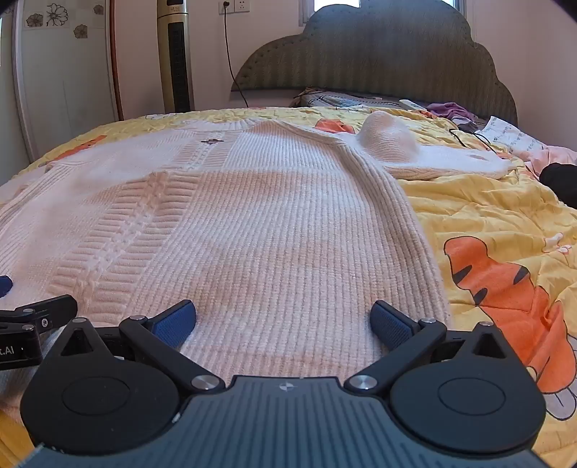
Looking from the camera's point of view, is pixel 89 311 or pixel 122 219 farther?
pixel 122 219

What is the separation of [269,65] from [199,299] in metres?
1.491

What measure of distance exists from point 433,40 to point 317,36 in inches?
29.23

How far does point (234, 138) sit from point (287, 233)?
287 millimetres

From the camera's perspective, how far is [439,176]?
1.015 feet

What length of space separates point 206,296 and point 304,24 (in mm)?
1594

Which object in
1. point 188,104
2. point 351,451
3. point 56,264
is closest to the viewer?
point 351,451

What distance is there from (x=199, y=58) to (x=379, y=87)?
3.471ft

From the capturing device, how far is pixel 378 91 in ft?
4.431

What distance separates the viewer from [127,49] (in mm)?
1094

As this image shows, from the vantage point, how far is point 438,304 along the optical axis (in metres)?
0.130

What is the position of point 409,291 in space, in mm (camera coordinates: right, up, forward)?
(77, -31, 151)

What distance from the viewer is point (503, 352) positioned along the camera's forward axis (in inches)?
2.19

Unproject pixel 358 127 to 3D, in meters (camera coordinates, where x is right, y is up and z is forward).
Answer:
(0.154, 0.242, 0.517)

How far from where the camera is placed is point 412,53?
118.4 centimetres

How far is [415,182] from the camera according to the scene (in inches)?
11.15

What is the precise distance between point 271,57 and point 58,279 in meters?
1.495

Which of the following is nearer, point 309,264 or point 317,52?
point 309,264

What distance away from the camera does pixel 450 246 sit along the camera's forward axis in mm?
191

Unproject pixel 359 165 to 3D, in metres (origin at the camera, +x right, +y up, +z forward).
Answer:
(0.080, 0.083, 0.274)

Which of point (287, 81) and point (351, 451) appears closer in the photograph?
point (351, 451)

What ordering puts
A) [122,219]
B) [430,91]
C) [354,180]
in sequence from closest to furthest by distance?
[122,219] → [354,180] → [430,91]

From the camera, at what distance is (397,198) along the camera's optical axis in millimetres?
207
